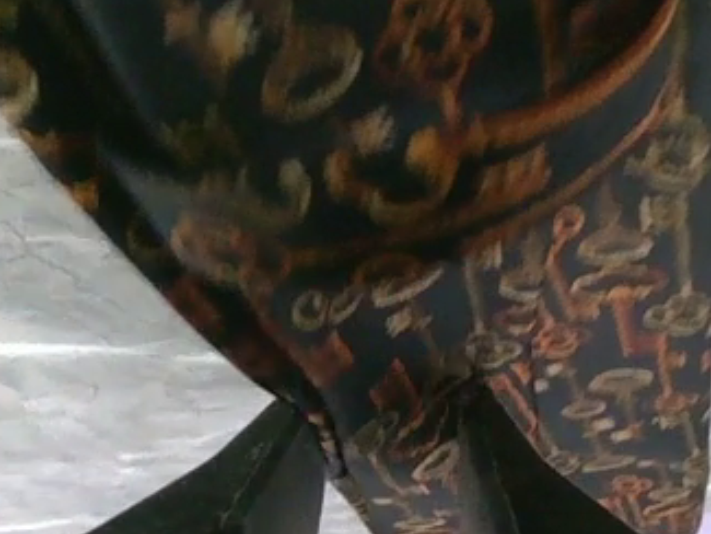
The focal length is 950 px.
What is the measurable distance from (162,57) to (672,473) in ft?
0.380

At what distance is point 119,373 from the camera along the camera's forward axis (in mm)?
137

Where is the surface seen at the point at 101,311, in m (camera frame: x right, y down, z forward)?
(-0.032, 0.006, 0.121)

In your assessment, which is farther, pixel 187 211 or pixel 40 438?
pixel 40 438

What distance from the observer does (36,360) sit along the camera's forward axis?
13.0cm

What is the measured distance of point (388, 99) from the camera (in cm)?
8.3

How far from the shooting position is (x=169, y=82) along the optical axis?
78mm

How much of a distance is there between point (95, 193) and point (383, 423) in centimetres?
5.5

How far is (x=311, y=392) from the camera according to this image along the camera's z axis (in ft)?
0.392

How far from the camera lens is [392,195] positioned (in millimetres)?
92

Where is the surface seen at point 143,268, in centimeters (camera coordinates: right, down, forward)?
(-2.2, 0.0, 9.9)

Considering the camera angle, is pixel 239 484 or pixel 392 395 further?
pixel 392 395

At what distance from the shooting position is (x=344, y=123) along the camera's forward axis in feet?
0.276

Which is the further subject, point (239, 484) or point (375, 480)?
point (375, 480)

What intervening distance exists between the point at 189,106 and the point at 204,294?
27mm

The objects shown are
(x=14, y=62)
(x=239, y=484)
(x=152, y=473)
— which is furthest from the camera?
(x=152, y=473)

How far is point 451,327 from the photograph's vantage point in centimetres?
11.0

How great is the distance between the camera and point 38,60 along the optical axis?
0.077 m

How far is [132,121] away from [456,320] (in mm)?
45

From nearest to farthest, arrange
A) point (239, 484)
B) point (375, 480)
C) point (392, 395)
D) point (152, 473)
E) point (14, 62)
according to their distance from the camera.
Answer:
point (14, 62) < point (239, 484) < point (392, 395) < point (375, 480) < point (152, 473)

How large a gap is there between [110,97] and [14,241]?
32 millimetres

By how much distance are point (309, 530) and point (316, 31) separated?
0.255ft

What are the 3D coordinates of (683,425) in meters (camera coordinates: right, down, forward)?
(0.050, 0.024, 0.142)
